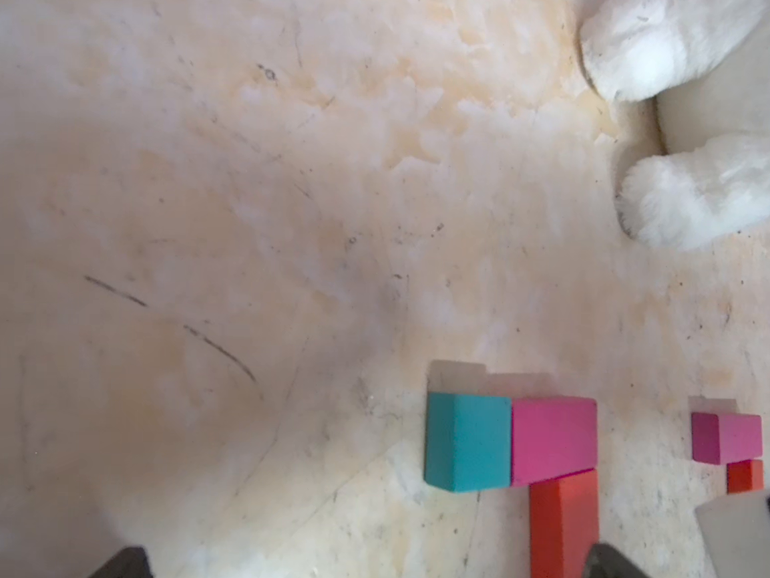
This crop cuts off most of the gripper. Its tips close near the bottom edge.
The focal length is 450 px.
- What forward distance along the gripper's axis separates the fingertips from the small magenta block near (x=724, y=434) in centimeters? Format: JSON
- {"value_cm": 16.1}
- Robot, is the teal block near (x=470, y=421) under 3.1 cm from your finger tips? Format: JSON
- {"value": false}
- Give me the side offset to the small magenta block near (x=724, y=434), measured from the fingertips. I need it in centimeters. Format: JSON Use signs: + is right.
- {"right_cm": 23.2}
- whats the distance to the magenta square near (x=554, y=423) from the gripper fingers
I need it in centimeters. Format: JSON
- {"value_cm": 11.4}
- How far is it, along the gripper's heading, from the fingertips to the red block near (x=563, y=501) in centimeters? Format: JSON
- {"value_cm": 6.8}
